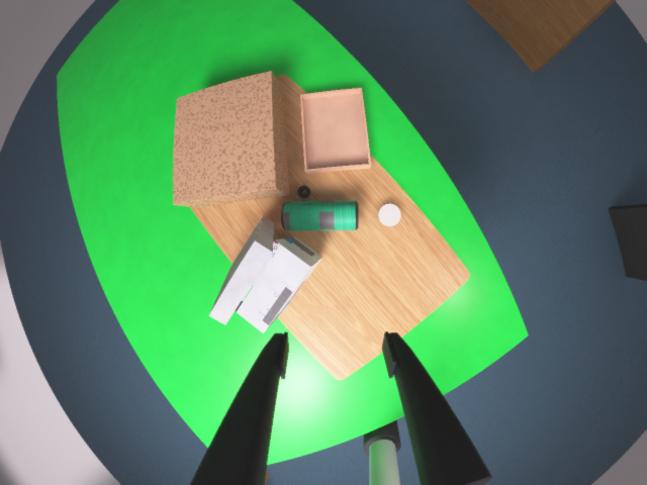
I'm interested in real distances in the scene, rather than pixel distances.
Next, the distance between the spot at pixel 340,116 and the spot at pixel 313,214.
around 21 cm
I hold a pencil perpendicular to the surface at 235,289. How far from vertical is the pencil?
around 21°
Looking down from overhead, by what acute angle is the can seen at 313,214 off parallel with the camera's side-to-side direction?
around 0°
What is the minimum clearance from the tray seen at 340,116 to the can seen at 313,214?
around 6 cm
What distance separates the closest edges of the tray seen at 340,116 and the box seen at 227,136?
around 4 cm
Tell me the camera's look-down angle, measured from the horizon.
around 82°
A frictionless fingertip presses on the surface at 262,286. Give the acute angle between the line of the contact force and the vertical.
around 0°
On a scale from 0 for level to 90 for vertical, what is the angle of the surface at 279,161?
around 90°
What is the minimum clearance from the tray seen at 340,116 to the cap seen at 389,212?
around 7 cm
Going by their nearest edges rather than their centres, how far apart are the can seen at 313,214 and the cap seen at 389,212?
around 4 cm
